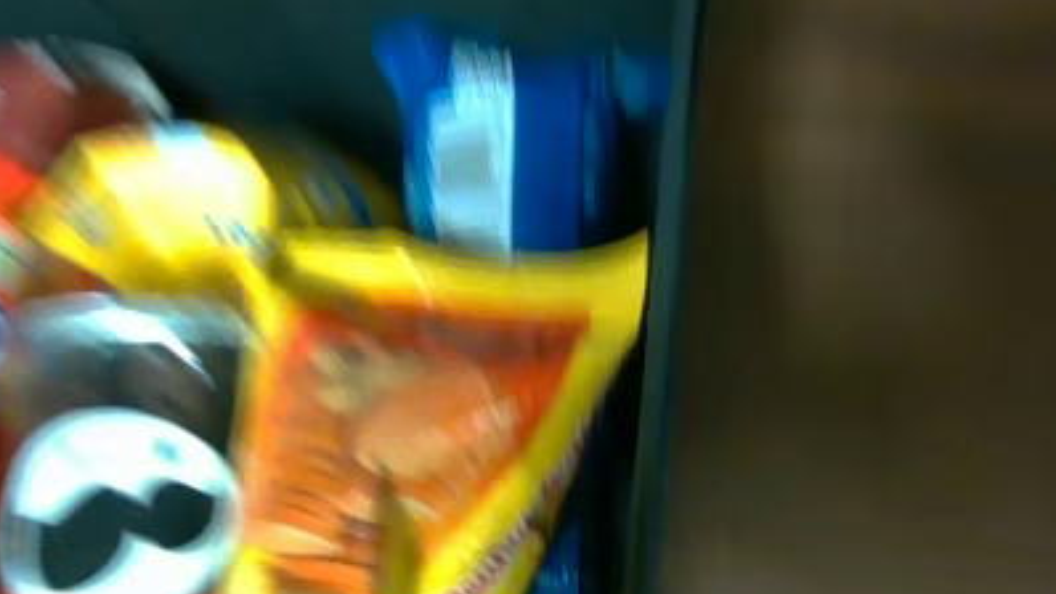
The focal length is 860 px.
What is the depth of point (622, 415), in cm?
13.3
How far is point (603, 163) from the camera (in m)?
0.161
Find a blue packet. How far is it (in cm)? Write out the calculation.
Location: (505, 110)
Edge pixels: (403, 135), (615, 149)
Apparent size = √((615 - 403)² + (149 - 135)²) = 212 px
Physical size ≈ 4.1 cm
Depth = focal length × physical size / apparent size = 860 × 4.1 / 212 = 16.6 cm
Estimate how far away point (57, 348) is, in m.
0.150
